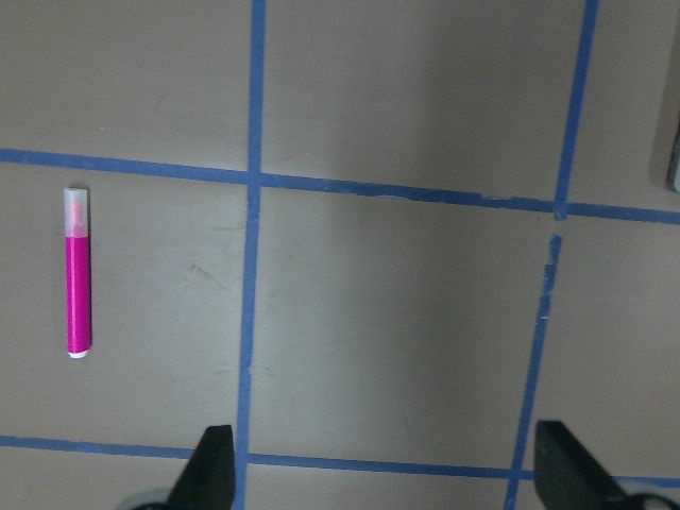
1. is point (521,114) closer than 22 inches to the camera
yes
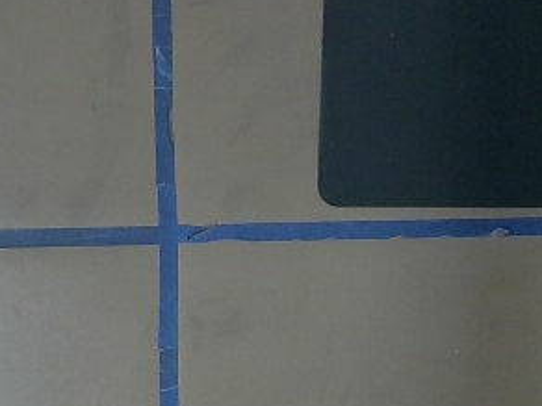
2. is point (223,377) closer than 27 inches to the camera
yes
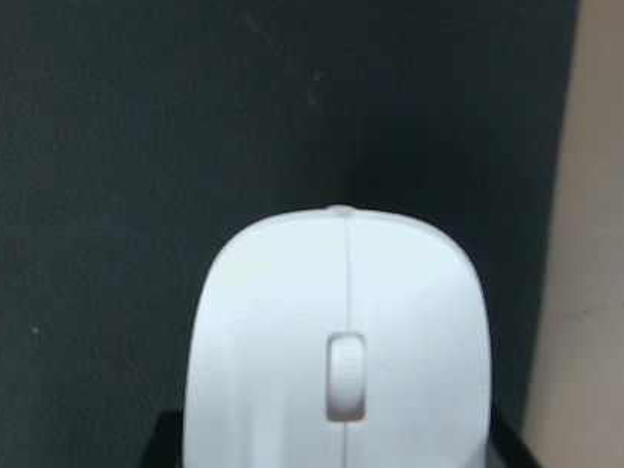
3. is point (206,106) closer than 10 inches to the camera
yes
